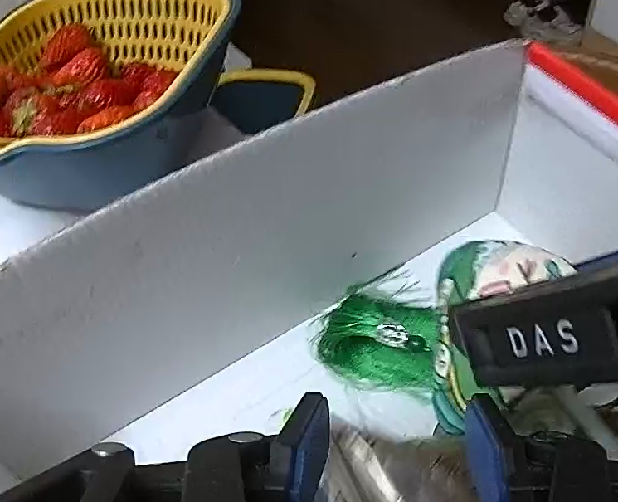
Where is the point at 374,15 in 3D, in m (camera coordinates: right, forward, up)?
(0.204, 1.977, 0.792)

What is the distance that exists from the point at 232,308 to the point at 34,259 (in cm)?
9.1

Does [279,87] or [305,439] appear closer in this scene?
[305,439]

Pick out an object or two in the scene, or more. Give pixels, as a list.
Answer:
- charm [503,270]
- silver foil packet [396,494]

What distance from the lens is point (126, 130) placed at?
269 millimetres

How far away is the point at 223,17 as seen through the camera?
331 millimetres

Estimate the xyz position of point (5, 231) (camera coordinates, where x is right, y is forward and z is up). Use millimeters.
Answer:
(-183, 340, 12)

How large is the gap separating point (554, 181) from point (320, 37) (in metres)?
1.739

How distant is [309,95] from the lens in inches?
44.62

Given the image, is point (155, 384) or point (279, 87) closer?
point (155, 384)

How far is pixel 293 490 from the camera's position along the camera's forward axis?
0.331 ft

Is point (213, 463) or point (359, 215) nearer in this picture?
point (213, 463)

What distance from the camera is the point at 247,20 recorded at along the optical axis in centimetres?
200.1

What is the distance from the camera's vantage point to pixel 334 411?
255mm

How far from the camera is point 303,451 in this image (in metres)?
0.113

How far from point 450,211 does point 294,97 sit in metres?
0.943

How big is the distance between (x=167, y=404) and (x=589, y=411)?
0.593 feet

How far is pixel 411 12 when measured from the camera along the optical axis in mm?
1978
